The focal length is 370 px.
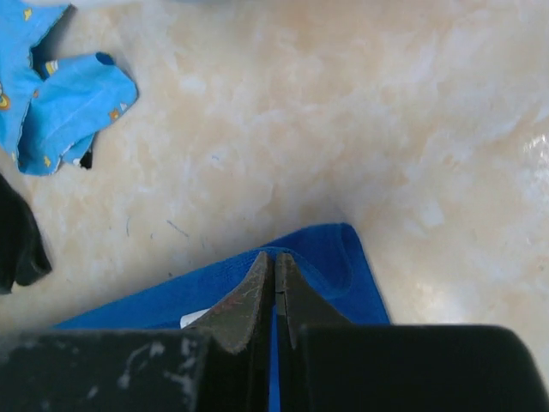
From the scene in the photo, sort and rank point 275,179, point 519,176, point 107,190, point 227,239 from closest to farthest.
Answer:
point 519,176 < point 275,179 < point 227,239 < point 107,190

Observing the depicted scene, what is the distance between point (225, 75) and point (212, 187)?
80mm

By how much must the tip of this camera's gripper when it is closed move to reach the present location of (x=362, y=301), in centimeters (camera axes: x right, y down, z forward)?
(5.1, 3.5, 6.8)

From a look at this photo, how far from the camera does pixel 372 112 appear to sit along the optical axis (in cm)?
21.7

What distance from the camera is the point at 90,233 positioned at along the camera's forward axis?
1.125 feet

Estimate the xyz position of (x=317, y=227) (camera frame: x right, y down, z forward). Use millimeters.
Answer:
(28, 13, 234)

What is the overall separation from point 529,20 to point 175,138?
0.234 m

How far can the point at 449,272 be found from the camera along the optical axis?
0.668 ft

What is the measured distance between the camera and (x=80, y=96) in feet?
1.054

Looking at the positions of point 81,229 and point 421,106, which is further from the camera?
point 81,229

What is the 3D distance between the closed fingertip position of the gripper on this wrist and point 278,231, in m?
0.104

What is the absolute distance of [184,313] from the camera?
274mm

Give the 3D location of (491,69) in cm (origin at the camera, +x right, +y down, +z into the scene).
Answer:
(11.2, -7.0, 18.6)

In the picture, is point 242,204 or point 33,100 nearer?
point 242,204

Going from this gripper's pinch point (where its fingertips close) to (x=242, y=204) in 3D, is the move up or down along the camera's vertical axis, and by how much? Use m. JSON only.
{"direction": "up", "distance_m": 0.022}

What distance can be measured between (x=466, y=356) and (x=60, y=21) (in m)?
0.412

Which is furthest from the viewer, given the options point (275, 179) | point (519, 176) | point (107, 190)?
point (107, 190)

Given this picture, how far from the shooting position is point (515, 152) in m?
0.184

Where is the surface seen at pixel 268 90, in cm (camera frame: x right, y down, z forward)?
(-0.4, -7.7, 24.7)

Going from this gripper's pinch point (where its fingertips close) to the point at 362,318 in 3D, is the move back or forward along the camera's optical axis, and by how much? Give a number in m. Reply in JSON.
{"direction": "forward", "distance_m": 0.071}

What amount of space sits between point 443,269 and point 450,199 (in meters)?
0.039

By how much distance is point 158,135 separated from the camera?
29.6 centimetres

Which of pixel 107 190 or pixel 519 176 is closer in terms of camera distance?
pixel 519 176

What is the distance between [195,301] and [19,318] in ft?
0.879

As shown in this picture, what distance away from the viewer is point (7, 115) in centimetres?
37.2

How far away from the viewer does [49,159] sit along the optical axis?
13.87 inches

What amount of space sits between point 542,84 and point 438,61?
51 millimetres
